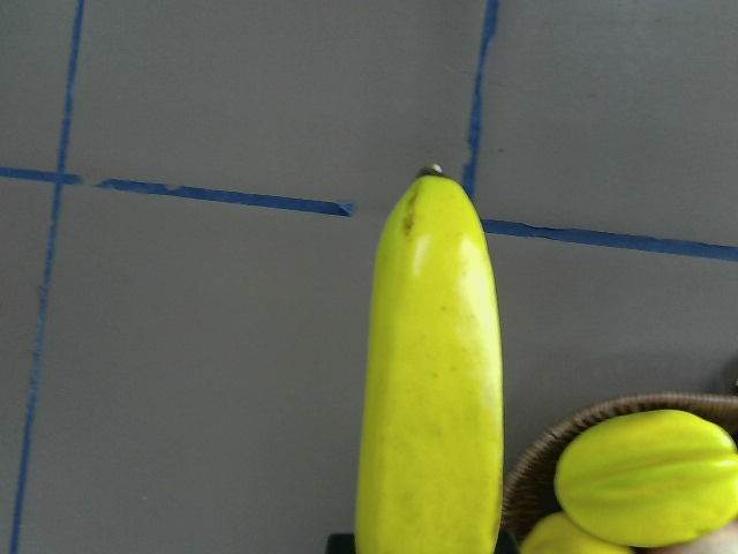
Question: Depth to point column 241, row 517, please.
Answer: about 45.7 centimetres

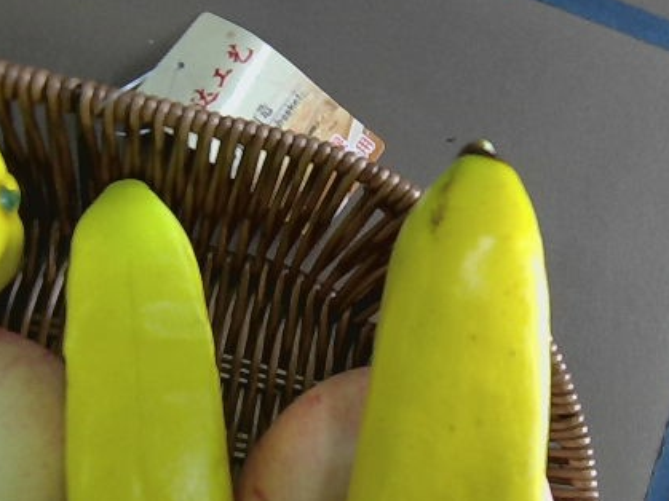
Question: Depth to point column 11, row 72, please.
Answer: about 18.9 centimetres

